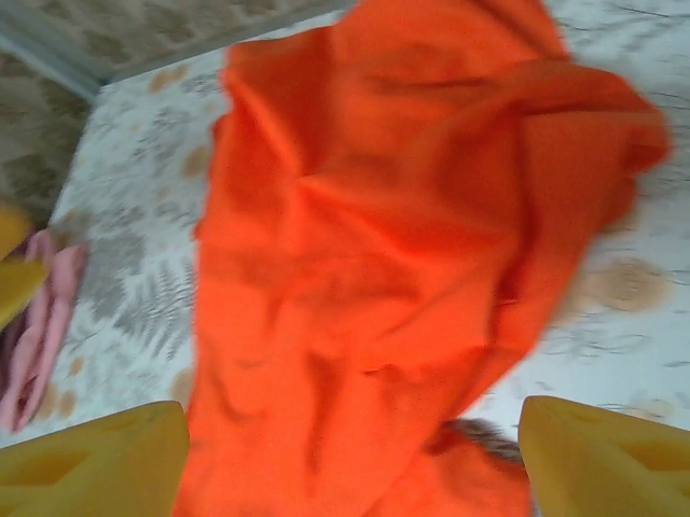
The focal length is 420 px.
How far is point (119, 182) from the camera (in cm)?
51.7
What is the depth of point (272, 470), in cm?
25.7
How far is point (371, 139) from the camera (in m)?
0.272
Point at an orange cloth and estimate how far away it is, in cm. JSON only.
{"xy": [421, 166], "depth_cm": 22.6}
